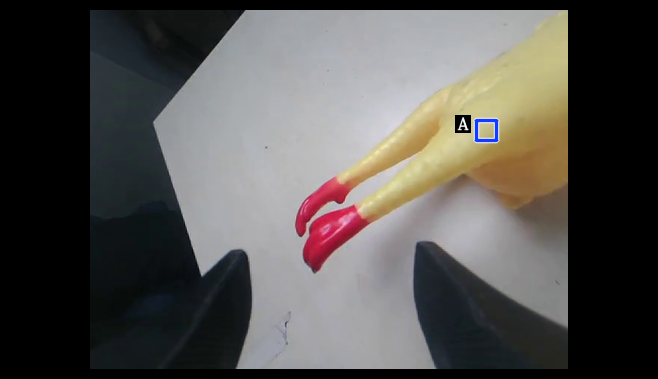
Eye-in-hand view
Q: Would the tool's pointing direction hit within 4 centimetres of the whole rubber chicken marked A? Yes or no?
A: No
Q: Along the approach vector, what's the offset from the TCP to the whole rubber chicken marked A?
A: The approach-axis offset between the TCP and the whole rubber chicken marked A is 5.4 centimetres.
